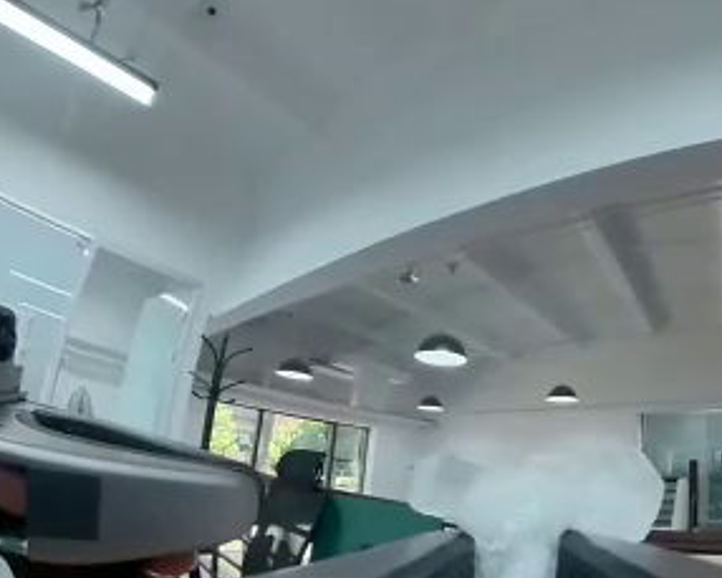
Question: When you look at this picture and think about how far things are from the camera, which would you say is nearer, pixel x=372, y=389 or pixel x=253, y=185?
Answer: pixel x=253, y=185

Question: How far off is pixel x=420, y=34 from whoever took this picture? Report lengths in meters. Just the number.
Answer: 2.44

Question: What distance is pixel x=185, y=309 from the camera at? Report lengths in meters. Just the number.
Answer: 3.57

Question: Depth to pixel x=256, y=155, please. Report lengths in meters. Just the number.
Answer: 3.76

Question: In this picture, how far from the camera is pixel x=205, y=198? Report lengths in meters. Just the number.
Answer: 3.73

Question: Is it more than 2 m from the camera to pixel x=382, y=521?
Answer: No

